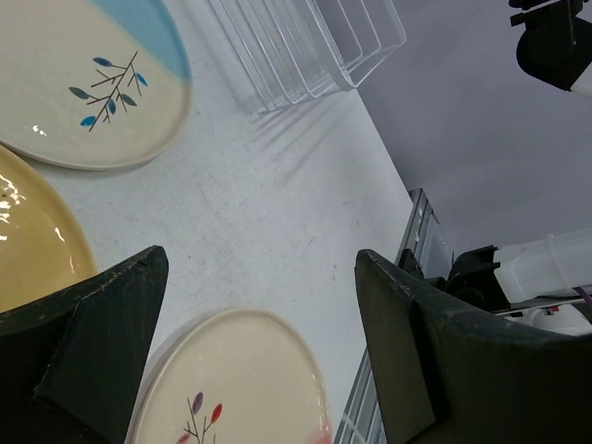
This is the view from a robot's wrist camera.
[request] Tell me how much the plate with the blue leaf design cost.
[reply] Can't tell from the photo.
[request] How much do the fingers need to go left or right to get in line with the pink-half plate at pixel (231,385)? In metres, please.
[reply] Left by 0.027 metres.
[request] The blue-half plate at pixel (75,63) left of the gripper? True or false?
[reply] True.
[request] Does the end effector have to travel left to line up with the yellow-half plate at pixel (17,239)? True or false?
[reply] True.
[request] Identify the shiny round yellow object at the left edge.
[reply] It looks like a glossy yellow plate.
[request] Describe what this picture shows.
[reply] Several glazed plates, some with leafy sprig designs, sit on a white table near a white wire rack, with dark gripper fingers in front and parts of robot arms on the right.
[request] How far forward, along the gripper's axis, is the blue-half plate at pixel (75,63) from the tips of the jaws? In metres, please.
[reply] 0.169 metres.
